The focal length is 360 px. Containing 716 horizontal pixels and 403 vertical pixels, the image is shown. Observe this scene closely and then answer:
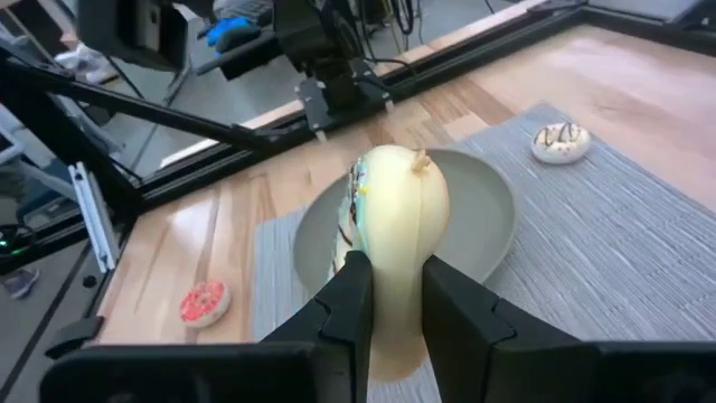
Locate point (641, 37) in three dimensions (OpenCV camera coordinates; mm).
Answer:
(348, -205, 443)

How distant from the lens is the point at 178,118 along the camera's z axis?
47.6 cm

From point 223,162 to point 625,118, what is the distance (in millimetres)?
499

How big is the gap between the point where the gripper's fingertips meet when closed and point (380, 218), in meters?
0.02

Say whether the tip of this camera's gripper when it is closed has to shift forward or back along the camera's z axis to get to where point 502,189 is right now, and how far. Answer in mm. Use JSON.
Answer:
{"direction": "forward", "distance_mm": 195}

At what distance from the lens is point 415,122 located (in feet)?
1.56

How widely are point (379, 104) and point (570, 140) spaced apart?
0.26 meters

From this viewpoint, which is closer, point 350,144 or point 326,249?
point 326,249

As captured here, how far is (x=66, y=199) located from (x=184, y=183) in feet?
5.48

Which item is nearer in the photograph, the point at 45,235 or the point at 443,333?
the point at 443,333

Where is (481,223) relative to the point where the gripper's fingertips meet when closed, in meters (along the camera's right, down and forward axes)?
(0.092, -0.002, 0.194)

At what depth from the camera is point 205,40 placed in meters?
1.02

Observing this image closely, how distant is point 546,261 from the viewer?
267 mm

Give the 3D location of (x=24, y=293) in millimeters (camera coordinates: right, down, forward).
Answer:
(-1980, 530, 2125)

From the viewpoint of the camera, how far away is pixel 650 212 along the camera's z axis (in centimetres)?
26.7

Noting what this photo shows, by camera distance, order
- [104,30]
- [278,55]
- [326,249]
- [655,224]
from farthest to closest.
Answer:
[278,55]
[326,249]
[655,224]
[104,30]

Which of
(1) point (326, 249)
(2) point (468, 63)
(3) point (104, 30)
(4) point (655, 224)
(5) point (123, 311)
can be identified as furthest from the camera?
(2) point (468, 63)

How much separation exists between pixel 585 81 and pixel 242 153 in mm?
457

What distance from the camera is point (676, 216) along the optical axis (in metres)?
0.26

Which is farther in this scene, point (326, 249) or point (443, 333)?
point (326, 249)

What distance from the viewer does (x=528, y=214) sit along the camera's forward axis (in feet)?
1.00

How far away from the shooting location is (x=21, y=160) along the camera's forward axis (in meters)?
1.57

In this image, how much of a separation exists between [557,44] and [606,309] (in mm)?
417

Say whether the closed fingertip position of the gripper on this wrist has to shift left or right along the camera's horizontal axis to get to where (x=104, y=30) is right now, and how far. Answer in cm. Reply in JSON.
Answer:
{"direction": "left", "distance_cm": 10.9}

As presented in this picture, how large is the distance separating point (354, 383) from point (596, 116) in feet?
1.33

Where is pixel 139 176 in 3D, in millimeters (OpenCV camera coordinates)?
(-356, -45, 583)

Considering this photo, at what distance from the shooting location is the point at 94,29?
0.14 m
